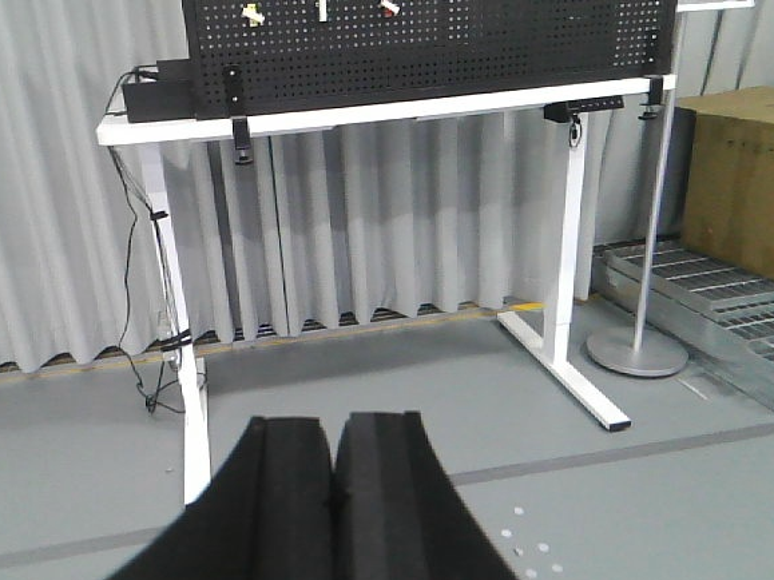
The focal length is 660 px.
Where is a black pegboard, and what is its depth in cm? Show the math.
Location: (445, 47)
Edges: (191, 59), (670, 59)
Span in the image = 670 - 191 = 479 px
Actual span ≈ 97.6 cm
Distance = focal length × actual span / span in the image = 660 × 97.6 / 479 = 134.5 cm
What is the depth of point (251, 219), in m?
2.032
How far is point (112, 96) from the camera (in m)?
1.683
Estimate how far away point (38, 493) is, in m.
1.559
